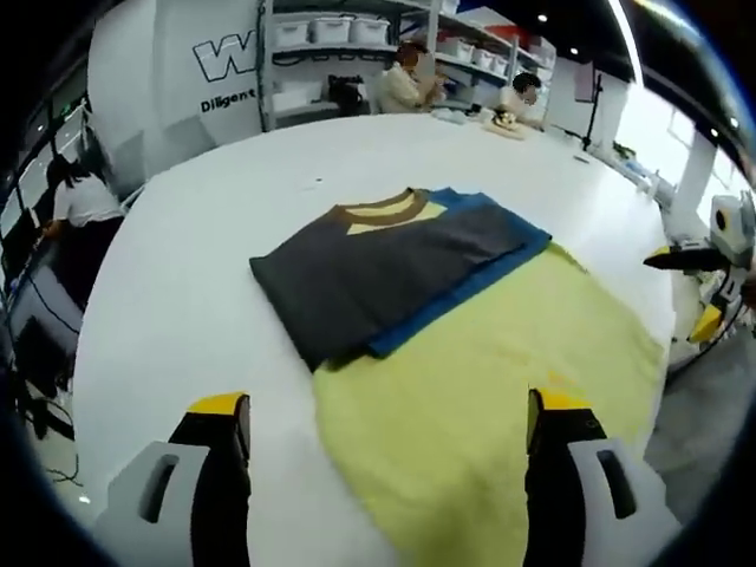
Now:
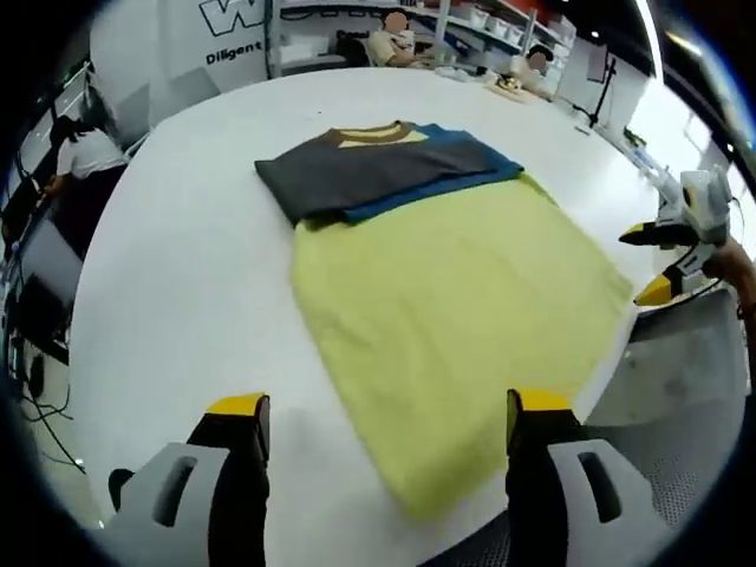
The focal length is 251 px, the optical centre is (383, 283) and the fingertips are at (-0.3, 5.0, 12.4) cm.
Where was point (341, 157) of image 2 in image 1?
[355, 254]
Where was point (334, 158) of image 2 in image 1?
[346, 256]
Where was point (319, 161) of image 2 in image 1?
[329, 261]
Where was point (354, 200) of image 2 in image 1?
[381, 323]
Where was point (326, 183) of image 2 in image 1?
[343, 301]
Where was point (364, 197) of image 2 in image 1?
[392, 318]
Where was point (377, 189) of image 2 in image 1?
[404, 302]
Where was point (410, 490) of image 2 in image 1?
out of view
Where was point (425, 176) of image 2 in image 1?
[454, 271]
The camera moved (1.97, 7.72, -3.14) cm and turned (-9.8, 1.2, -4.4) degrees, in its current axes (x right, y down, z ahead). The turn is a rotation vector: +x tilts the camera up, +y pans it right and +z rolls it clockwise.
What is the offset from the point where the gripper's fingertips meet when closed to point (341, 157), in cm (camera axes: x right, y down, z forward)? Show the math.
In image 1: (355, 254)
Lens distortion: too large to triangulate
Estimated depth ≈ 28.0 cm
Right of the camera ≈ -5.1 cm
Down from the camera ≈ -15.5 cm
Offset = (right, down, depth) - fingertips = (-5.1, -15.5, 28.0) - (-0.3, 5.0, 12.4) = (-4.8, -20.5, 15.6) cm
Between the fingers? no
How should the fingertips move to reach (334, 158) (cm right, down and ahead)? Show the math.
In image 1: (346, 256)
Lens distortion: too large to triangulate
Estimated depth ≈ 27.8 cm
Right of the camera ≈ -6.0 cm
Down from the camera ≈ -15.3 cm
Offset = (right, down, depth) - fingertips = (-6.0, -15.3, 27.8) - (-0.3, 5.0, 12.4) = (-5.7, -20.3, 15.4) cm
Between the fingers? no
